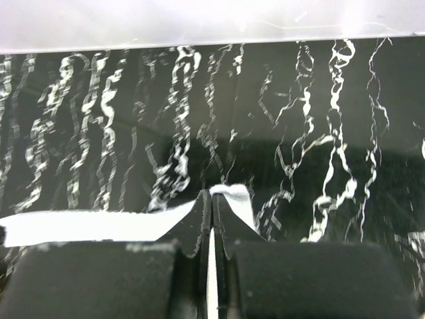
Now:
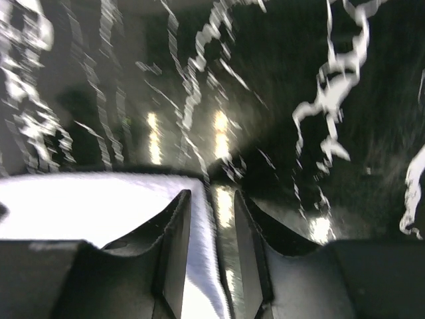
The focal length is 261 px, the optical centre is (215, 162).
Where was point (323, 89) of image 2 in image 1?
[311, 234]
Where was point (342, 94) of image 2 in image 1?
[318, 237]
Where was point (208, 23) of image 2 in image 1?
[267, 200]
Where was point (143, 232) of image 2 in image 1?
on the gripper
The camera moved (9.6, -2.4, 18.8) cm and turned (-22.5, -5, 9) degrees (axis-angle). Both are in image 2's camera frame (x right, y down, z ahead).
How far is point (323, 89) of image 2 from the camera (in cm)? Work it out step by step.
Same point in image 1: (311, 234)
Lens distortion: small
With the camera's turn undone = (311, 234) rotated by (22.5, 5, -9) degrees = (338, 113)
Disparity in y = 113 - 89 = 24 px
Pixels from centre = 113 - 162 = -49 px
Depth = (focal length * move down - pixels from centre * move ahead) / disparity = (261 * (-2.4) - (-49) * 18.8) / 24 = (-626.4 - (-921.2)) / 24 = 294.8 / 24 = 12.3 cm
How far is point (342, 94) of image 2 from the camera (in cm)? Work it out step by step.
Same point in image 1: (318, 237)
Lens distortion: small
With the camera's turn undone = (318, 237) rotated by (22.5, 5, -9) degrees = (345, 115)
Disparity in y = 115 - 94 = 21 px
Pixels from centre = 115 - 162 = -47 px
Depth = (focal length * move down - pixels from centre * move ahead) / disparity = (261 * (-2.4) - (-47) * 18.8) / 21 = (-626.4 - (-883.6)) / 21 = 257.2 / 21 = 12.2 cm
